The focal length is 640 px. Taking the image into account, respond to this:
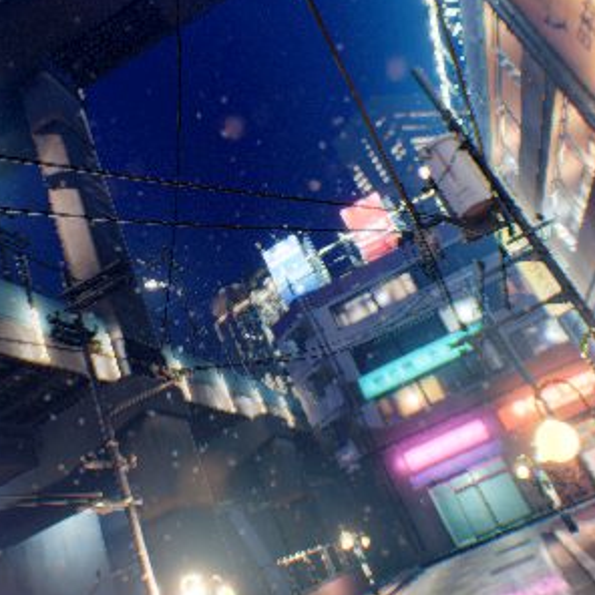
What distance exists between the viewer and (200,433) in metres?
33.3

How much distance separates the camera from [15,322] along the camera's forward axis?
18035mm

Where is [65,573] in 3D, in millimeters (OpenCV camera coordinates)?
(-10513, 12177, 29178)

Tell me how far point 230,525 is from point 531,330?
4118 centimetres

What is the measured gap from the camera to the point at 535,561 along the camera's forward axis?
1834 cm

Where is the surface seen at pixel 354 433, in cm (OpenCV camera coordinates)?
(299, 746, 3822)

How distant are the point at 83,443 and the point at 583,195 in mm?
17815

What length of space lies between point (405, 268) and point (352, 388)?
7850 mm

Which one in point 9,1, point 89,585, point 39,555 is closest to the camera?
point 9,1

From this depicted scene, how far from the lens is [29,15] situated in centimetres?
2435

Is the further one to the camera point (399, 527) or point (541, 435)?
point (399, 527)

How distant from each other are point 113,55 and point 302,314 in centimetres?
1917

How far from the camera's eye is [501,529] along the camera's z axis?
110 ft

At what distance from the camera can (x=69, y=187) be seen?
25.5 m

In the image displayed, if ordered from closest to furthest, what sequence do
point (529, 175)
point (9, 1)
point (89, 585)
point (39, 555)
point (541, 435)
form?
point (541, 435)
point (529, 175)
point (9, 1)
point (39, 555)
point (89, 585)

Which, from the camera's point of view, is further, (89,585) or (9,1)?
(89,585)

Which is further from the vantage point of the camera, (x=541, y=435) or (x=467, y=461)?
(x=467, y=461)

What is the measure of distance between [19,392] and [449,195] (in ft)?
48.7

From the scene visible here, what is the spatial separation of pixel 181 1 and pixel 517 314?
2365 cm

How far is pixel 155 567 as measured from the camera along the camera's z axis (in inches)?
751

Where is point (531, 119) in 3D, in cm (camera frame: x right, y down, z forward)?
(599, -472, 1712)

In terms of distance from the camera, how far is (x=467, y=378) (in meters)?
37.9

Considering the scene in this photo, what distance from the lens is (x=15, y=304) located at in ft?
60.3
